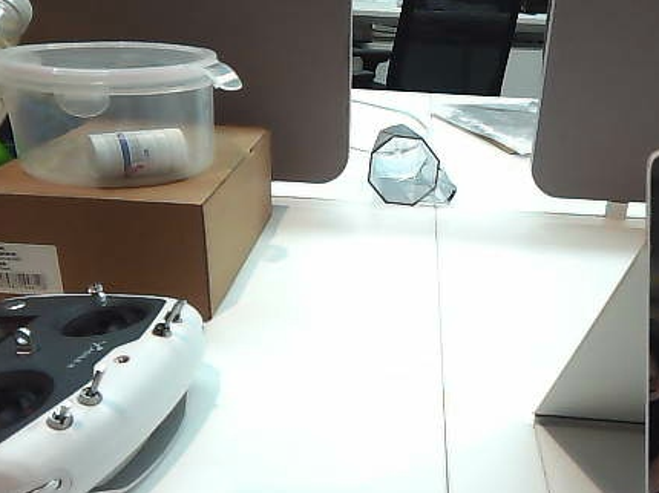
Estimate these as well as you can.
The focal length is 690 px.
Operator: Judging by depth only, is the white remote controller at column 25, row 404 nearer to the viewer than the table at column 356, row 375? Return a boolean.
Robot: True
